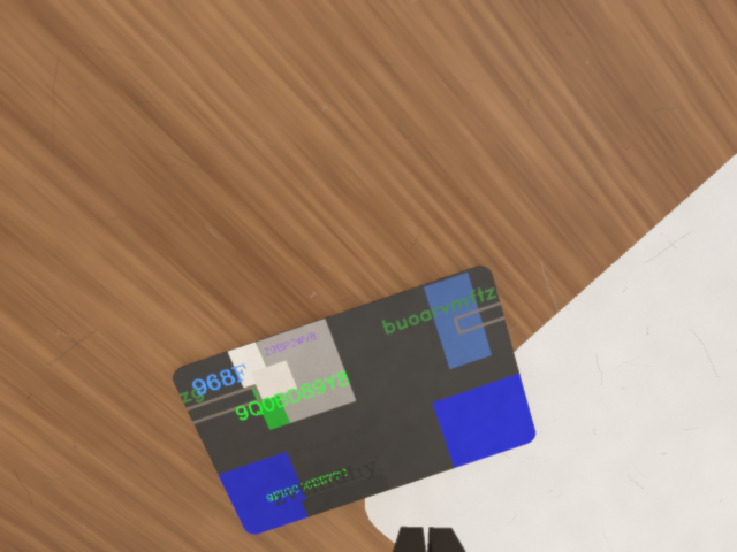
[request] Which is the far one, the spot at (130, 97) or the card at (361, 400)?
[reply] The card at (361, 400)
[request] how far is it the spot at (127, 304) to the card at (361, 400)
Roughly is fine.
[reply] Around 6 centimeters
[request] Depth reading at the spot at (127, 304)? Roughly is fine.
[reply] Around 12 centimeters
